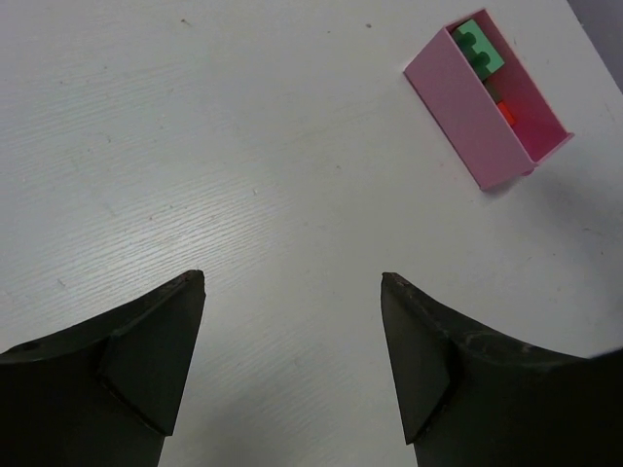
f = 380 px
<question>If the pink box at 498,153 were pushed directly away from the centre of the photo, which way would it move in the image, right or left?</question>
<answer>right</answer>
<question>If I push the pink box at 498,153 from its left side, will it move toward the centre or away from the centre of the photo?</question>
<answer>away from the centre</answer>
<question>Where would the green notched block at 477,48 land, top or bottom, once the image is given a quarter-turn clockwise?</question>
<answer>bottom</answer>
